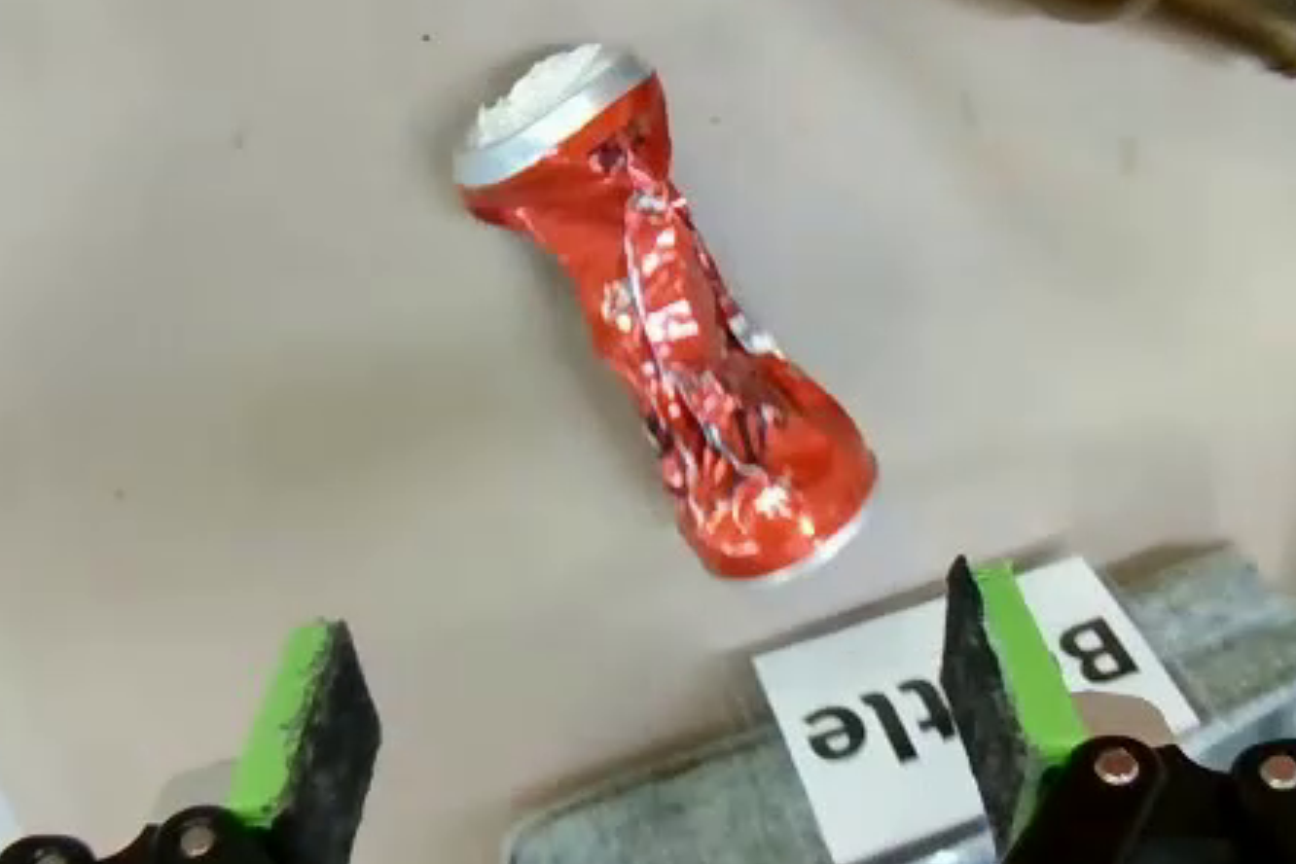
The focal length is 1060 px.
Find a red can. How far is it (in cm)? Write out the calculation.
Location: (664, 313)
Endpoints: (519, 76), (834, 554)
Span in the image = sqrt((834 - 519)^2 + (554 - 76)^2) = 572 px
Real span: about 13.1 cm
Distance from the camera = focal length * real span / span in the image = 1060 * 13.1 / 572 = 24.3 cm
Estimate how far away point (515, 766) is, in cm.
29.5
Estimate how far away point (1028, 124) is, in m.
0.281
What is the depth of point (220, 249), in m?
0.248
